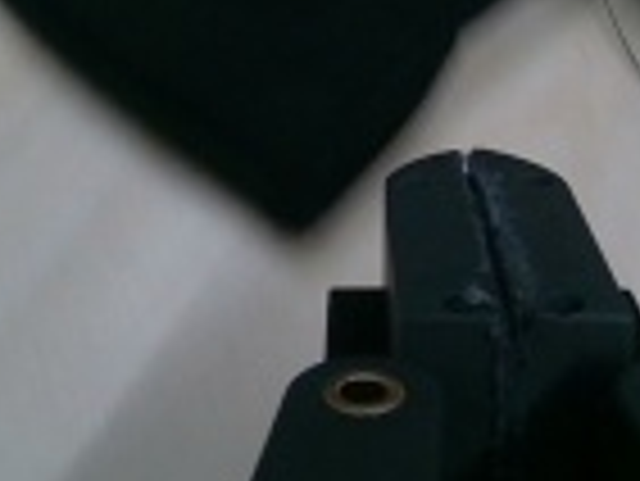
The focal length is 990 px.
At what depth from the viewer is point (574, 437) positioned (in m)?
0.079

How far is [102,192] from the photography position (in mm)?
154

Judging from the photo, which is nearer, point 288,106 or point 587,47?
point 288,106

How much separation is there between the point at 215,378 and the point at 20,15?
7.1cm

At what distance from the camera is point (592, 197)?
0.520ft

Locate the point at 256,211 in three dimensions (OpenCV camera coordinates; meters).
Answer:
(-0.010, -0.005, 0.154)

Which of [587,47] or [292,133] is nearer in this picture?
[292,133]

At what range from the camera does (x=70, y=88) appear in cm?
16.2

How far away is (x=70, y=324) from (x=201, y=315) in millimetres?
19

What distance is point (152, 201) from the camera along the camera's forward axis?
0.154 m

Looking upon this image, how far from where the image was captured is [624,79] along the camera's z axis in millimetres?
168

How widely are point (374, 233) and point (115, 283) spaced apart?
4.0cm

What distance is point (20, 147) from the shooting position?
0.157 meters

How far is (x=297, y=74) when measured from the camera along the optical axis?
0.499 ft

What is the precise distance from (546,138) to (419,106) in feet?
0.073

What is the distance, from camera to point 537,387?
7.8 centimetres

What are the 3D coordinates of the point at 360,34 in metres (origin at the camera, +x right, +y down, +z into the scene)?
(0.007, -0.033, 0.155)

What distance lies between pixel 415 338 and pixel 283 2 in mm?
91

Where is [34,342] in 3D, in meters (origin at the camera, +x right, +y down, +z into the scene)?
(-0.040, 0.014, 0.144)
